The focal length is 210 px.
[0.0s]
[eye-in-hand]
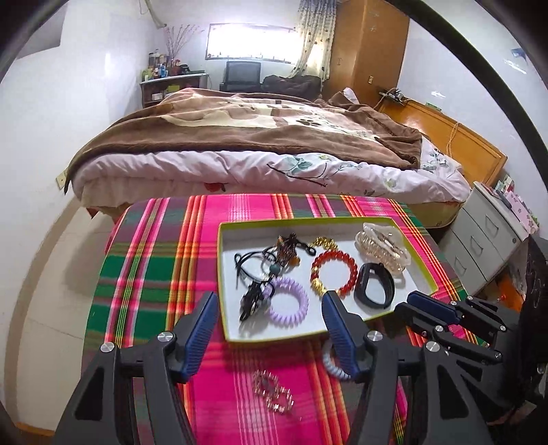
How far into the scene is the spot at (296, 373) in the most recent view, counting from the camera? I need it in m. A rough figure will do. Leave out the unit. 0.17
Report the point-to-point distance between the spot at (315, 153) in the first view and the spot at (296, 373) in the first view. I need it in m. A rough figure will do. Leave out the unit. 0.65
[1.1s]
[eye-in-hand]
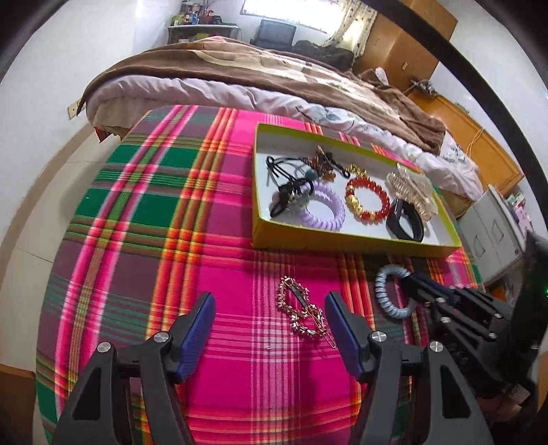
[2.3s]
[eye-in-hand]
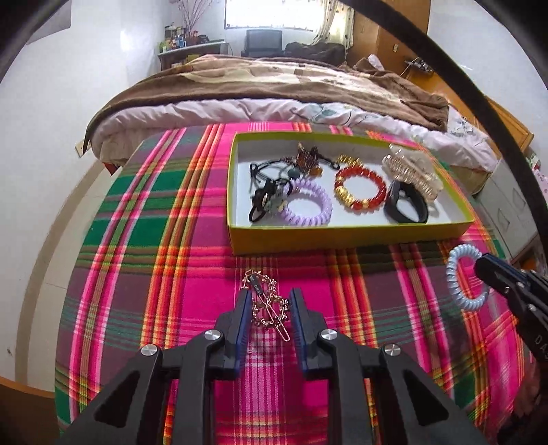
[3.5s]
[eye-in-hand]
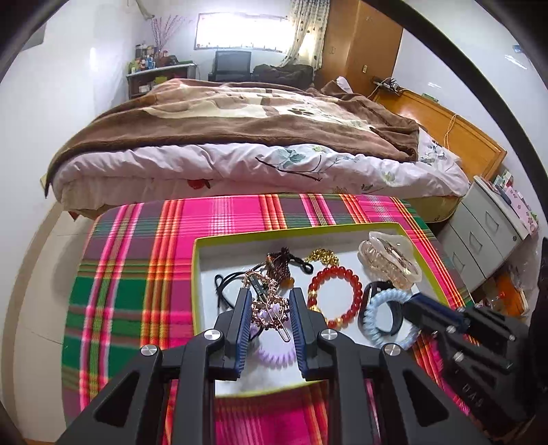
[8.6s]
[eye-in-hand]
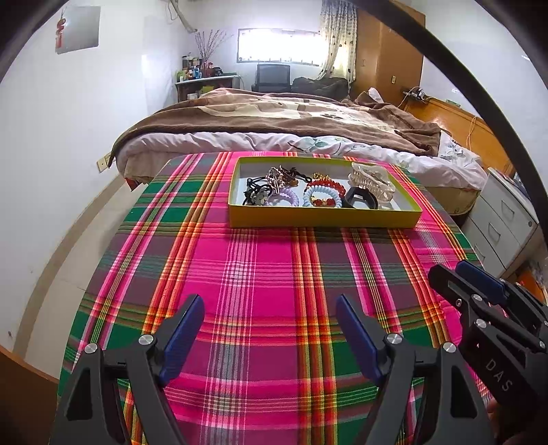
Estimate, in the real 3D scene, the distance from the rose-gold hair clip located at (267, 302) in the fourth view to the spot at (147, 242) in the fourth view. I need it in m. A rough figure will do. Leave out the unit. 0.18
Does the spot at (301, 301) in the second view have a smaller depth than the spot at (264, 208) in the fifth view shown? yep
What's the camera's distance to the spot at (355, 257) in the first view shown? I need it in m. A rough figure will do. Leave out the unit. 0.29
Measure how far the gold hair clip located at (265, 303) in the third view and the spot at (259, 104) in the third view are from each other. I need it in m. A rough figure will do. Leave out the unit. 0.57
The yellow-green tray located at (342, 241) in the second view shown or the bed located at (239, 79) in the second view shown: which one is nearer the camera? yellow-green tray
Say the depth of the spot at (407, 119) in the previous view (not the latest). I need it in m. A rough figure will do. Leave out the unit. 1.01
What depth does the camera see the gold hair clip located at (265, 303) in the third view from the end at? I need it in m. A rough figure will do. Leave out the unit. 0.14
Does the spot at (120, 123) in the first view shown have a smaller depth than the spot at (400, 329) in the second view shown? nope
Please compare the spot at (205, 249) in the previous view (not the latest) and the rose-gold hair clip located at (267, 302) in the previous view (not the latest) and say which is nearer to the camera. rose-gold hair clip located at (267, 302) in the previous view (not the latest)
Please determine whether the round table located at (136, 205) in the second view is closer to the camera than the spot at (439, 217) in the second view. yep
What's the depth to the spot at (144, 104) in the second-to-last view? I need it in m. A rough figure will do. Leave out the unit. 0.65
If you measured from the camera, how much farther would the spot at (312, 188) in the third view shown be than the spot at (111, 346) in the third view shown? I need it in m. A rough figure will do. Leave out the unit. 0.09
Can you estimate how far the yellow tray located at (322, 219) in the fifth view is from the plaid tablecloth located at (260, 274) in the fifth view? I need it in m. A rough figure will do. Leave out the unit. 0.10
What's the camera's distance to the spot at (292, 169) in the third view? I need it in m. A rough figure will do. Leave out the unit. 0.21
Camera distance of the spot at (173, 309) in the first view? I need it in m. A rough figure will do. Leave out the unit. 0.20
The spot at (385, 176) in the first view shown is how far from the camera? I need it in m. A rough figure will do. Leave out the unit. 0.68
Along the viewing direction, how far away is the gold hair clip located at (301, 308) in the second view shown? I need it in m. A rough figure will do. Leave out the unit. 0.14
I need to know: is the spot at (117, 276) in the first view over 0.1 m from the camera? yep
